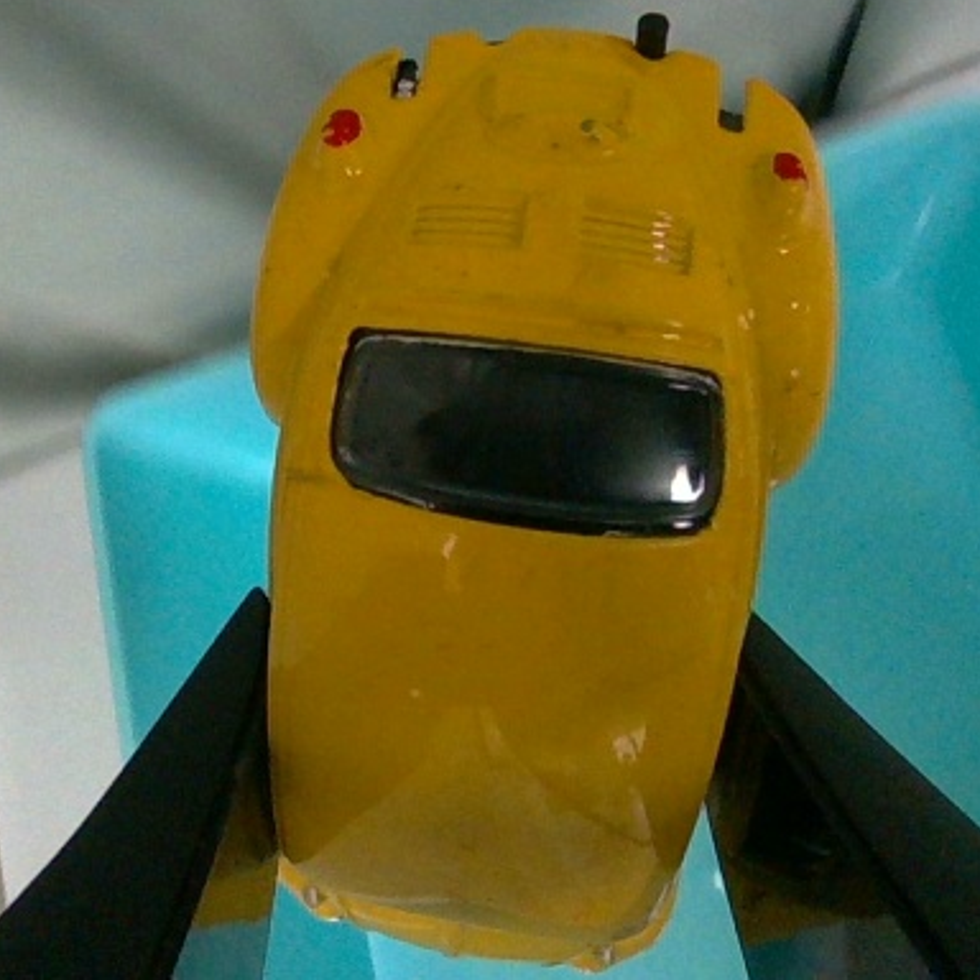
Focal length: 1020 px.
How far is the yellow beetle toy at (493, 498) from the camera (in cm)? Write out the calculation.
Actual size: about 3.6 cm
Edges: (274, 498), (769, 498)
Size in the image = 769 - 274 = 495 px
Distance = focal length * actual size / size in the image = 1020 * 3.6 / 495 = 7.4 cm
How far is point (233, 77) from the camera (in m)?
0.20
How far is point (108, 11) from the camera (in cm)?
17.4
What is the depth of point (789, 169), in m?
0.08
